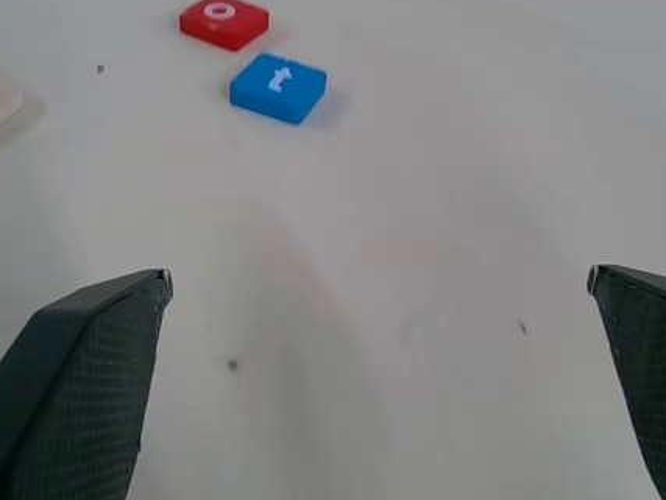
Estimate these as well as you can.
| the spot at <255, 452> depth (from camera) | 15.0 cm |
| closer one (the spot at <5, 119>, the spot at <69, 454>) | The spot at <69, 454> |
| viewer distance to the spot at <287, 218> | 21.2 cm |
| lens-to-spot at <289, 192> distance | 22.2 cm |
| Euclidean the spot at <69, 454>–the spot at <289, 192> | 16.0 cm |
